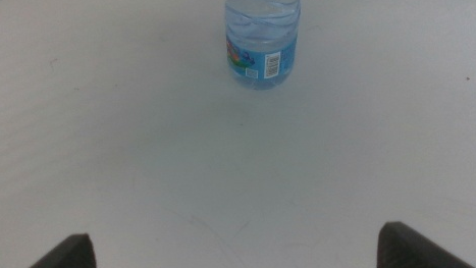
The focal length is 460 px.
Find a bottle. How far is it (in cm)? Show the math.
Pixel: (263, 21)
Edge pixels: (225, 24), (299, 24)
Span in the image = 299 - 225 = 74 px
Real span ≈ 6.3 cm
Distance from the camera = focal length × real span / span in the image = 460 × 6.3 / 74 = 39.2 cm
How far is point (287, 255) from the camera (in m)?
0.369
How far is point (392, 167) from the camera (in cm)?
40.3
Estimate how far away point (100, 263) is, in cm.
37.5
